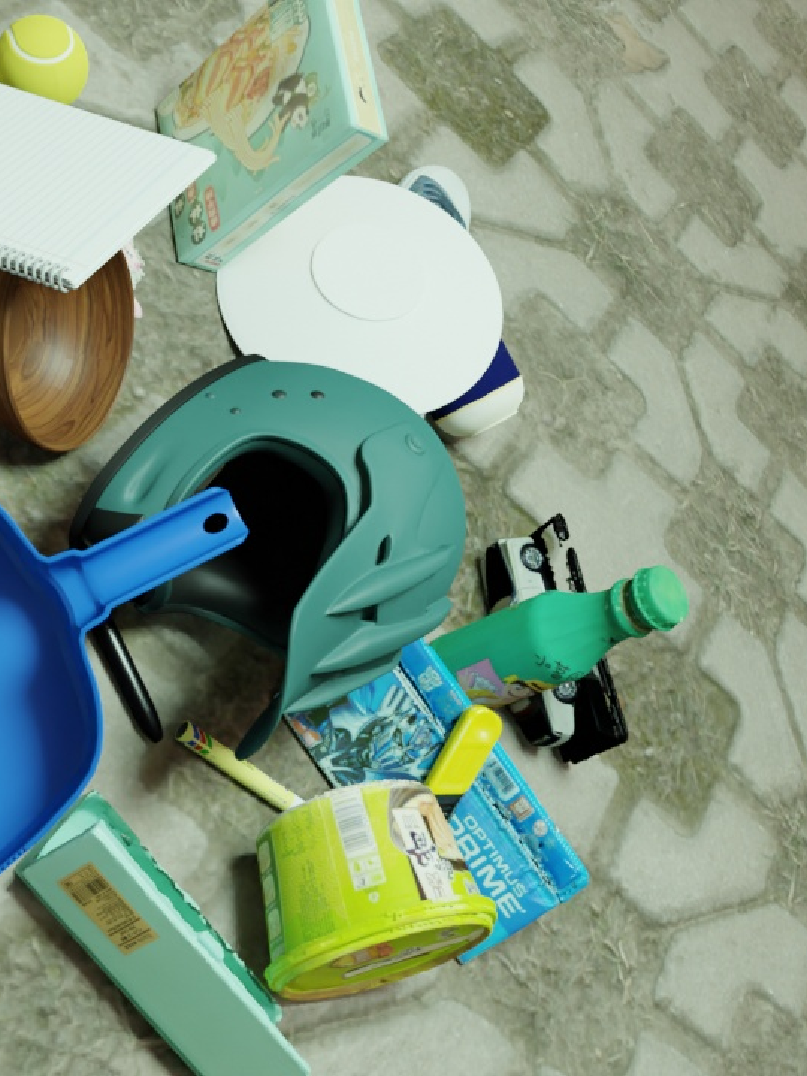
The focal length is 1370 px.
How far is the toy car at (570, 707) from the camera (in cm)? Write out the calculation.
Opposite edges: (514, 537), (579, 763)
True span ≈ 18.8 cm
Span in the image = √((579 − 514)² + (763 − 537)²) = 235 px
Depth = focal length × true span ÷ span in the image = 1370 × 18.8 ÷ 235 = 109.6 cm
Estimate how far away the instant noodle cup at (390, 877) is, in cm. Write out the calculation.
Opposite edges: (262, 901), (492, 901)
True span ≈ 14.2 cm
Span in the image = 492 − 262 = 230 px
Depth = focal length × true span ÷ span in the image = 1370 × 14.2 ÷ 230 = 84.6 cm
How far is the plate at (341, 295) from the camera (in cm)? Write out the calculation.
Opposite edges: (216, 271), (492, 365)
True span ≈ 22.6 cm
Span in the image = √((492 − 216)² + (365 − 271)²) = 292 px
Depth = focal length × true span ÷ span in the image = 1370 × 22.6 ÷ 292 = 106.0 cm
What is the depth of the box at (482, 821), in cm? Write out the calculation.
Opposite edges: (359, 689), (526, 926)
True span ≈ 20.8 cm
Span in the image = √((526 − 359)² + (926 − 689)²) = 290 px
Depth = focal length × true span ÷ span in the image = 1370 × 20.8 ÷ 290 = 98.3 cm
